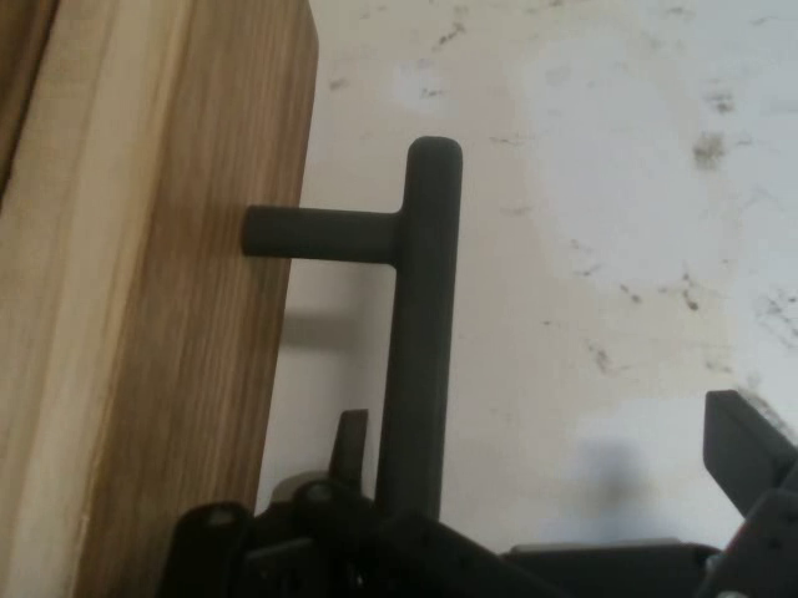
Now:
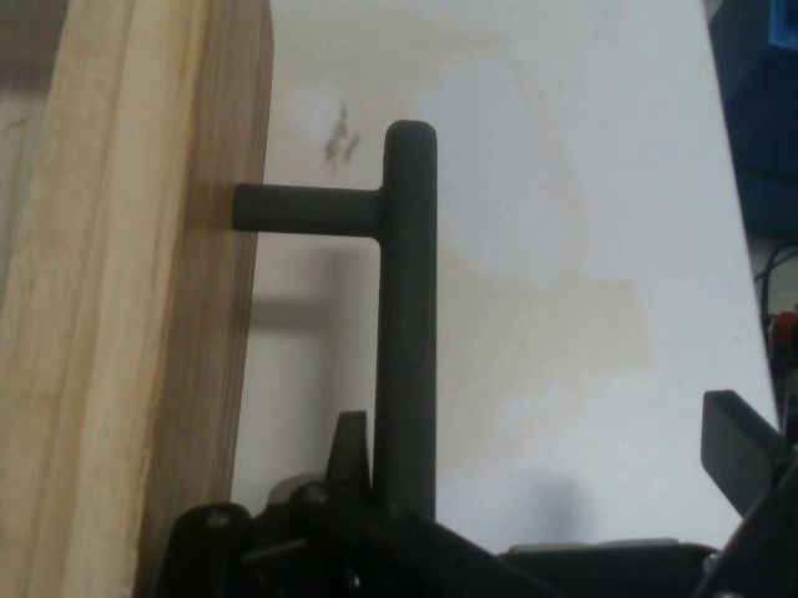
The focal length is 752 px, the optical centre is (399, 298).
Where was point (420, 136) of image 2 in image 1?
moved
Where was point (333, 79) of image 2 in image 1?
out of view
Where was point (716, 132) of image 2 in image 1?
out of view
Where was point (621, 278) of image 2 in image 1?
out of view
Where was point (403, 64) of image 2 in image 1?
out of view
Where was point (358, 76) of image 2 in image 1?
out of view
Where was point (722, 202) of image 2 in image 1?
out of view
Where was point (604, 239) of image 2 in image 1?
out of view
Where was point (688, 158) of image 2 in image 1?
out of view
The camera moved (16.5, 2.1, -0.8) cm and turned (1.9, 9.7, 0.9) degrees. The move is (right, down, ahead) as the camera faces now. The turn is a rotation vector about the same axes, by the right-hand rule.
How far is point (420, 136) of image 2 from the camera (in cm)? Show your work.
Same point in image 1: it moved, so can't triangulate
Depth ≈ 18.8 cm
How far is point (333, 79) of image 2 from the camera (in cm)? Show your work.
Same point in image 1: out of view, so can't triangulate
Depth ≈ 30.5 cm
